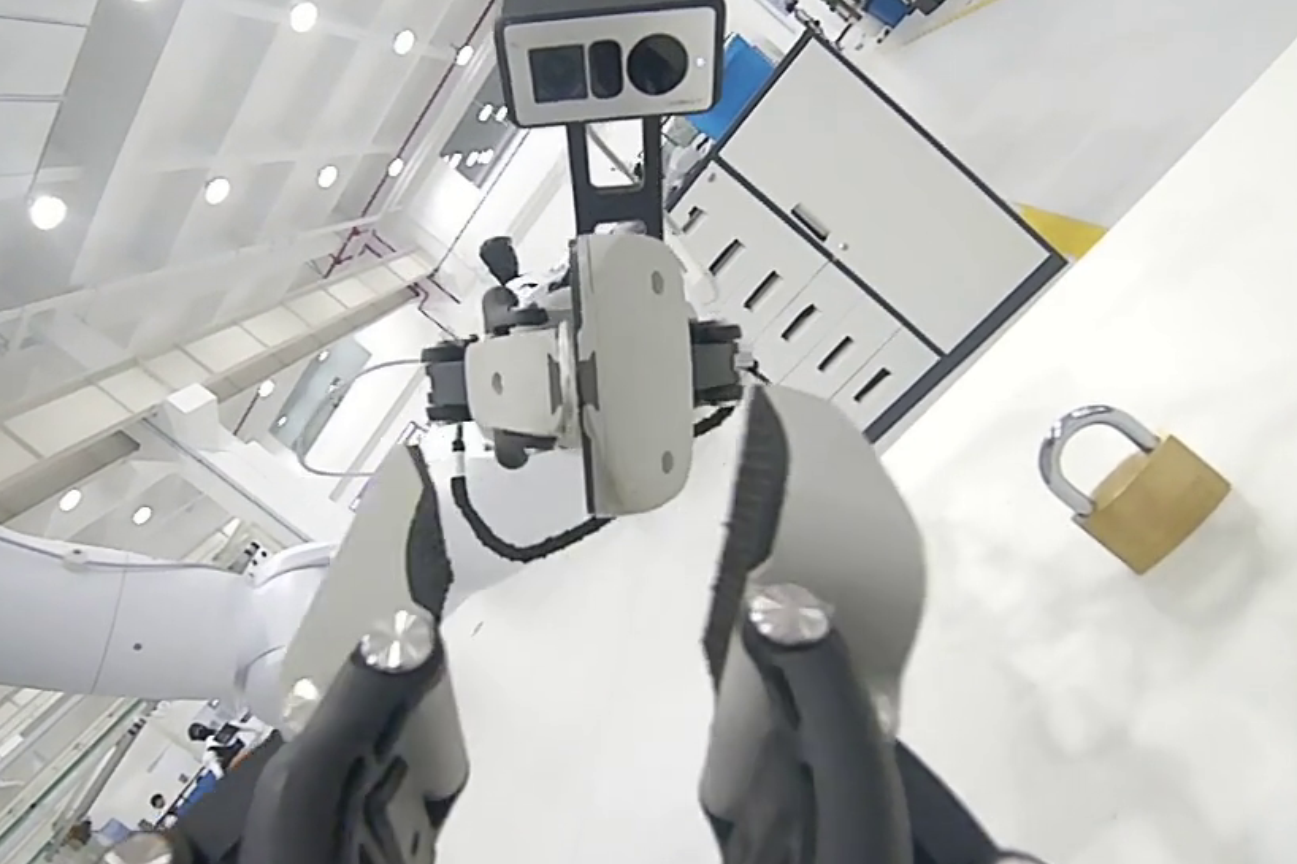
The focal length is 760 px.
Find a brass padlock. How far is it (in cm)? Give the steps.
Pixel: (1163, 490)
Edge pixels: (1083, 527), (1160, 436)
Span in the image = √((1160 - 1083)² + (527 - 436)²) = 119 px
True span ≈ 4.2 cm
Distance from the camera = focal length × true span / span in the image = 760 × 4.2 / 119 = 26.8 cm
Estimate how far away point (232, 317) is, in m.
6.079
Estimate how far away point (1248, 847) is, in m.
0.184
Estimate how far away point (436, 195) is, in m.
6.026
